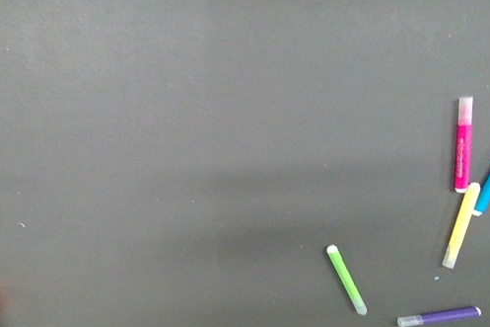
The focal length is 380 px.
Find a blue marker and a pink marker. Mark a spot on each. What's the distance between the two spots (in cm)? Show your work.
Blue marker: pixel (485, 201), depth: about 54.7 cm
Pink marker: pixel (465, 105), depth: about 50.7 cm
Gap in the image plane: about 13.9 cm
Depth gap = 54.7 - 50.7 = 4.0 cm
Straight-line distance = sqrt(gap in the image plane^2 + depth gap^2) = sqrt(13.9^2 + 4.0^2) = 14.5 cm
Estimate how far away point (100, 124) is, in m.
0.493
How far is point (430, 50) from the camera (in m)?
0.487
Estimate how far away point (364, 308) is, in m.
0.597
